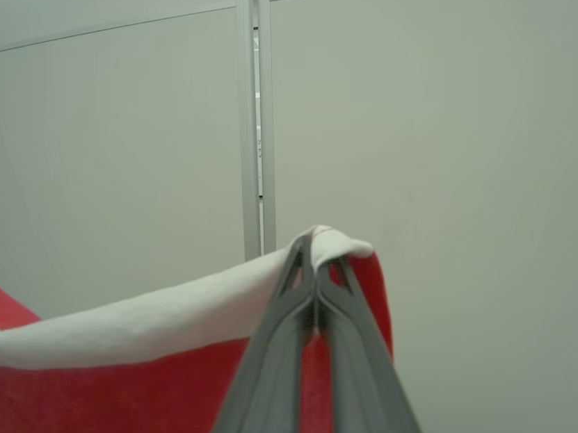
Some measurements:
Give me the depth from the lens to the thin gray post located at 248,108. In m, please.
It's 0.822 meters away.
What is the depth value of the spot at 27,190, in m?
I'd estimate 0.980 meters.
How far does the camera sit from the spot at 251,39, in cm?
Depth: 82.1 centimeters.
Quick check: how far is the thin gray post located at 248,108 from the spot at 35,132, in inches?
24.8 inches or so.
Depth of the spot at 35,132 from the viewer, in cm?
Depth: 97.2 centimeters.
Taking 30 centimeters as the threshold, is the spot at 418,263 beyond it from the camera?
yep
